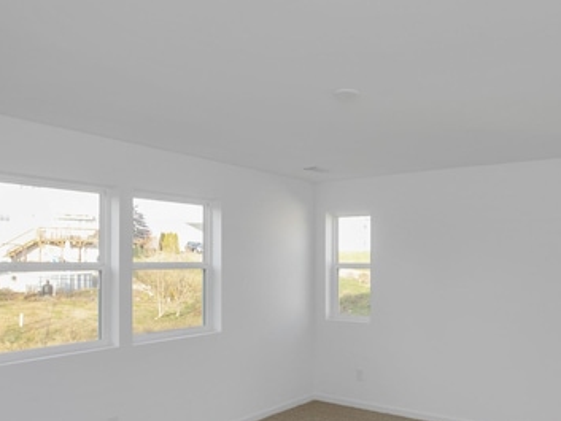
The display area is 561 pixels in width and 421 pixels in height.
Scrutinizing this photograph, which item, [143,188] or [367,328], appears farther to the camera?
[367,328]

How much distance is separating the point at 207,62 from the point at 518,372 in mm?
3724

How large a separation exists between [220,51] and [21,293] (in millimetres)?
2334

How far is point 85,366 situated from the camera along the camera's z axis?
3.89 metres

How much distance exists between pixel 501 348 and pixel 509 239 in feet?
3.28

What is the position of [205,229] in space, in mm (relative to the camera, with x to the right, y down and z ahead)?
(-663, 187, 5018)

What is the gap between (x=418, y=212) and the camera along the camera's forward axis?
17.0ft

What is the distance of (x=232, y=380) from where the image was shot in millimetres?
4953

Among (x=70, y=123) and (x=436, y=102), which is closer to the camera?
(x=436, y=102)

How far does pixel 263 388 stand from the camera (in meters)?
5.26

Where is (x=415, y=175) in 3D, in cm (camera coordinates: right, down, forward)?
(137, -35, 524)

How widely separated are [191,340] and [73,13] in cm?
311

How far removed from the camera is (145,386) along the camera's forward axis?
4251 millimetres

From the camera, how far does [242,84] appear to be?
9.19 feet

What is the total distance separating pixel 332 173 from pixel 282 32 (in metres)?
3.33

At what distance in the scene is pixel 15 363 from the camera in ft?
11.6

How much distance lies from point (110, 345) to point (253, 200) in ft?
6.27

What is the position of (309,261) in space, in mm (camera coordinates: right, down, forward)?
(337, 582, 5978)

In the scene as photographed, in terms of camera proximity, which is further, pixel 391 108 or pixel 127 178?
pixel 127 178

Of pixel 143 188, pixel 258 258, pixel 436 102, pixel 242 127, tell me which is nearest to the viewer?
pixel 436 102

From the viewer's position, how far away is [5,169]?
11.8ft

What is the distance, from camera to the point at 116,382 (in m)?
4.07

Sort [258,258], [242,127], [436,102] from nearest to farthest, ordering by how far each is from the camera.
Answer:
[436,102], [242,127], [258,258]
